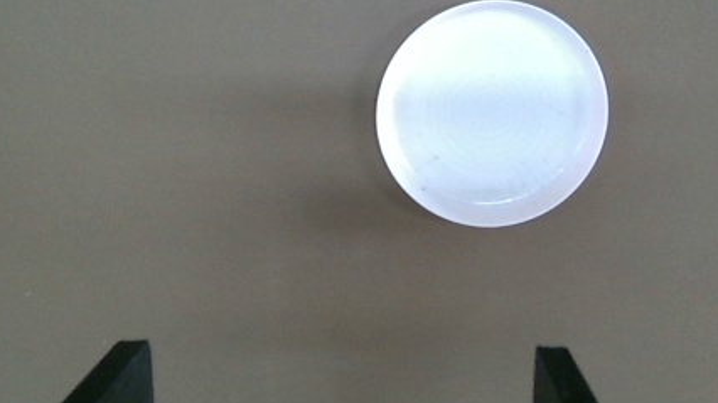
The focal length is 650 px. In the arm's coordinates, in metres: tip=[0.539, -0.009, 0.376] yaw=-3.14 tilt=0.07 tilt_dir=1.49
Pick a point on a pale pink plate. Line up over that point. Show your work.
Pale pink plate: pixel (489, 113)
Where the gripper would land: (376, 114)
Error right in the picture ≈ 0.092 m
Error up in the picture ≈ -0.002 m
Picture right, in the arm's axes = (cos(yaw), sin(yaw)) = (cos(-3.14), sin(-3.14)) = (-1.000, -0.002)
Picture up, in the arm's axes = (-sin(yaw), cos(yaw)) = (0.002, -1.000)
Move = error right * picture right + error up * picture up = 0.092 * (-1.000, -0.002) + (-0.002) * (0.002, -1.000) = (-0.092, 0.002) m
Target = tip + move = (0.539, -0.009) + (-0.092, 0.002) = (0.447, -0.007) m
Distance to move = sqrt((-0.092)^2 + 0.002^2) = 0.092 m
Lined up before moving (within 0.02 m)? 0.092 >= 0.02, so no
